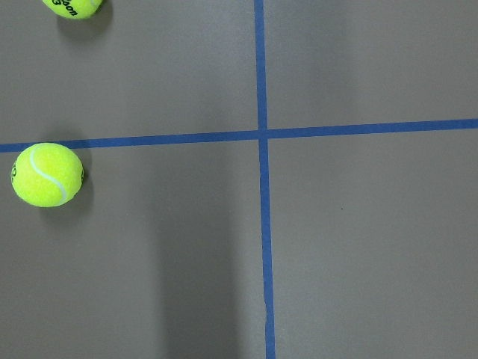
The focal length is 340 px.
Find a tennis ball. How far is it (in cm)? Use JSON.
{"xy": [47, 171], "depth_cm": 33.9}
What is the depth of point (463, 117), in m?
0.36
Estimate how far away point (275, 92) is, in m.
0.38
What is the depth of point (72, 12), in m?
0.37
